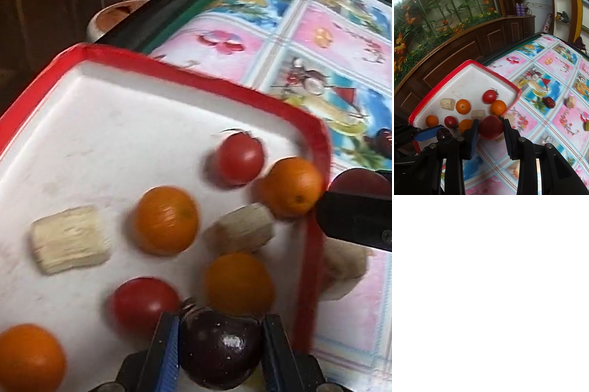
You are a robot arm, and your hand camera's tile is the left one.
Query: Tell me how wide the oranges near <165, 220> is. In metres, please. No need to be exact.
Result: My estimate is 0.04 m.
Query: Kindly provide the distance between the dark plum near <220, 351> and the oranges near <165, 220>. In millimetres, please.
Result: They're about 78 mm apart.
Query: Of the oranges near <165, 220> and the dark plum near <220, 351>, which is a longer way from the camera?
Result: The oranges sits farther back.
